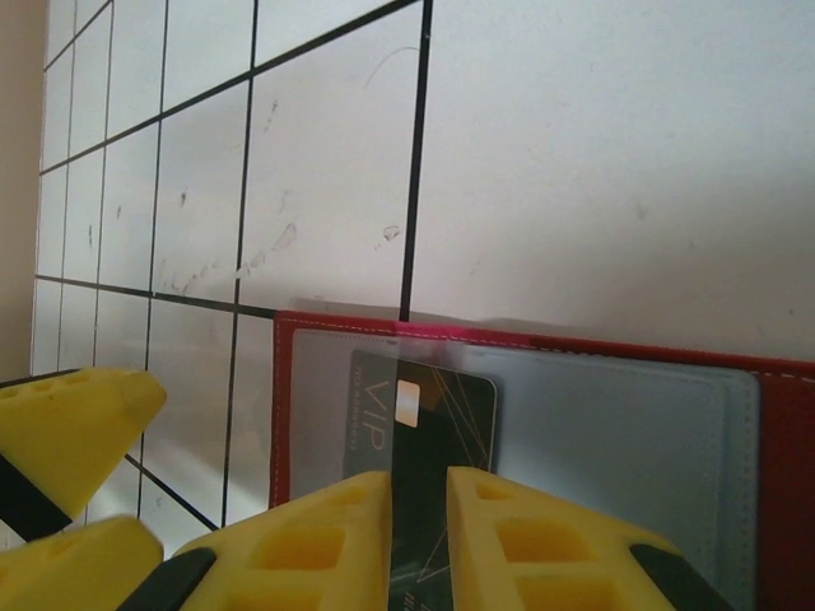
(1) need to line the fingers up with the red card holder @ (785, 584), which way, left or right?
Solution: right
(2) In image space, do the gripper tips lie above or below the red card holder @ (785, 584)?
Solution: above
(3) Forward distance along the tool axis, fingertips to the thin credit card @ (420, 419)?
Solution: 37 millimeters
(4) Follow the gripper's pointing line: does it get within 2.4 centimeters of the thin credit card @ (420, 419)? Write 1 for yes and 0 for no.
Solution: 1
